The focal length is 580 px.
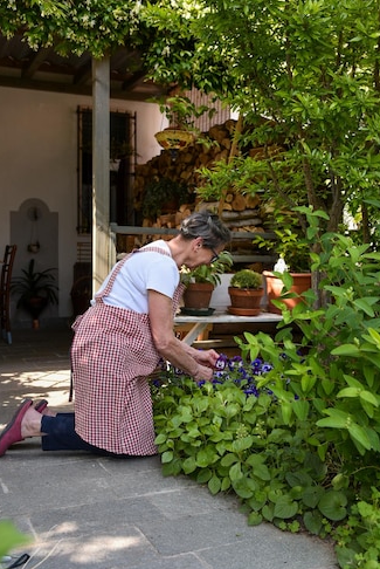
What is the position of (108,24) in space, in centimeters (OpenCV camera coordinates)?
(-65, -207, 460)

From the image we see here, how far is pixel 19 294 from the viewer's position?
27.5 feet

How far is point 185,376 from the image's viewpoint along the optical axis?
314 cm

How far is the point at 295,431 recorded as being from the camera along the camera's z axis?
2532 mm

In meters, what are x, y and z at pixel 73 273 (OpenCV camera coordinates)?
(-1.74, -0.17, 8.65)

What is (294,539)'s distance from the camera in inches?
79.7

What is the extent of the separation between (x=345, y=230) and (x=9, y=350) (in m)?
4.09

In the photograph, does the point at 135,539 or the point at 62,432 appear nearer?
the point at 135,539

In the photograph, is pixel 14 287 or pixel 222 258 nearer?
pixel 222 258

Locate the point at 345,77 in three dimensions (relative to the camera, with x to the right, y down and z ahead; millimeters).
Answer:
(762, -1012, 2849)

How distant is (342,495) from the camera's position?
2.04 metres

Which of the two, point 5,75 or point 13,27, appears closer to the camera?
point 13,27

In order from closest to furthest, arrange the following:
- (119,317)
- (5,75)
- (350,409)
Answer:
(350,409) < (119,317) < (5,75)

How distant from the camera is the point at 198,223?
2722 millimetres

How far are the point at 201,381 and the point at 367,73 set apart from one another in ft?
6.40

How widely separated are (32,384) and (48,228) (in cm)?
430

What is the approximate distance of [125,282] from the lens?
8.95ft

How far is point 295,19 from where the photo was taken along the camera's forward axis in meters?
2.75

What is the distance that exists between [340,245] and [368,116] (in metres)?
1.23

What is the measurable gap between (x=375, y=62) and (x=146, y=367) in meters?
2.04

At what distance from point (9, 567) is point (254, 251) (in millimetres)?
4032

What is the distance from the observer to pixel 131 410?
2.66 meters

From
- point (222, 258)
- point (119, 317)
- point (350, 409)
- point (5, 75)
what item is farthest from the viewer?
point (5, 75)
